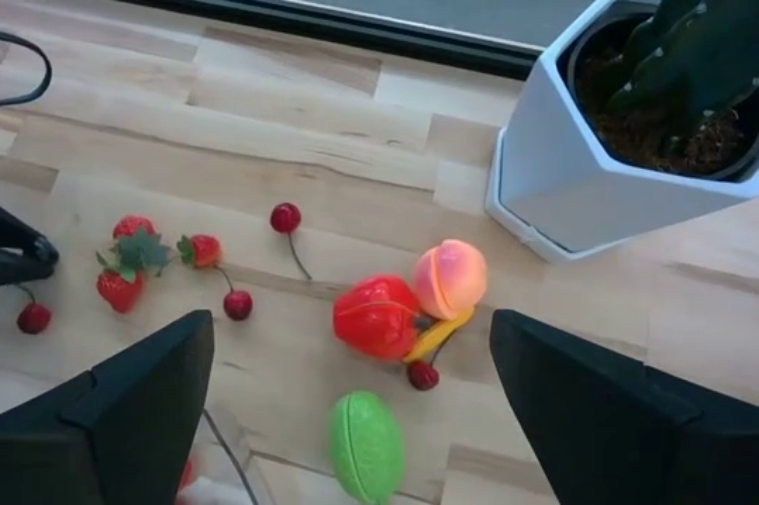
Always grabbing the rightmost remaining item in view, which of the strawberry seen at <200, 246> or the green fruit seen at <366, 433> gets picked second?
the strawberry
Seen from the wrist camera, should the robot steer its gripper left or right to retreat from the strawberry seen at <200, 246>?
right
Would turning the camera left reduce the error in centring the white pot seen at <575, 201>?
no
